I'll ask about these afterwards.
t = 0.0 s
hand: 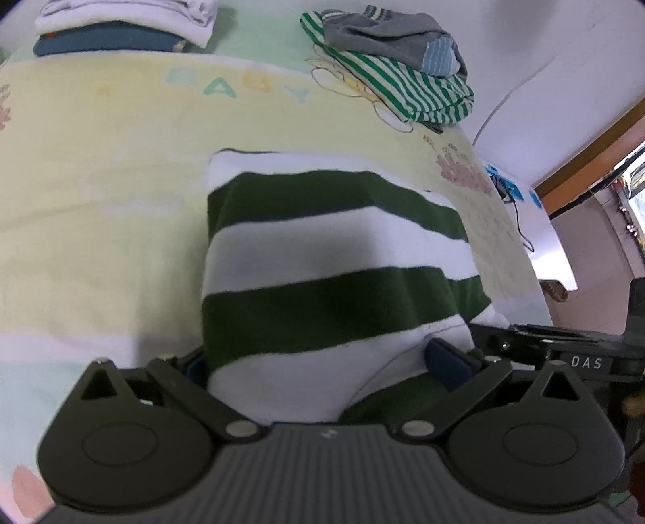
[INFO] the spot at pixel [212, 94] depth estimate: 24cm
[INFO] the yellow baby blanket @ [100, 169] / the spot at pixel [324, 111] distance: 24cm
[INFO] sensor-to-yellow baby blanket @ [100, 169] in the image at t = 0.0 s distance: 16cm
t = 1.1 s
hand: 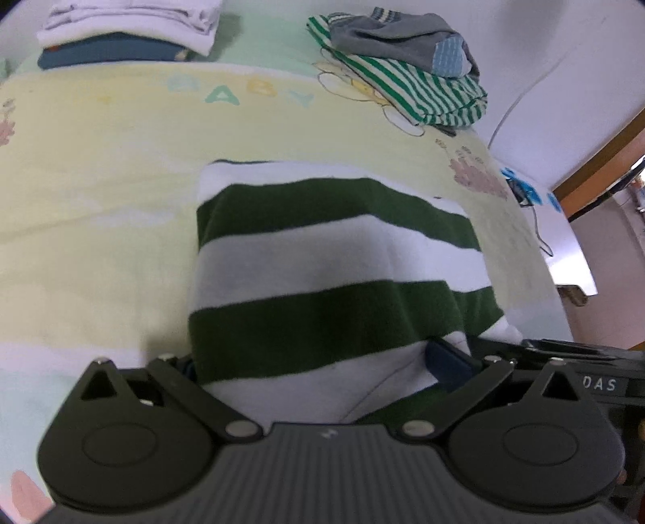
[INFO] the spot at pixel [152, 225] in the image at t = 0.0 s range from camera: 16cm
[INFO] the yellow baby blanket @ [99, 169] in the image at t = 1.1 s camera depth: 17cm
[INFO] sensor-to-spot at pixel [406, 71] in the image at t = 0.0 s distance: 39cm
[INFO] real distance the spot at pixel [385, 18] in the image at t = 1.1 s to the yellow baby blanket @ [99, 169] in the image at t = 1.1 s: 52cm
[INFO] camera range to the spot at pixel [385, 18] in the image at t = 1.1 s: 40cm
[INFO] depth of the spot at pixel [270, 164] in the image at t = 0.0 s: 15cm
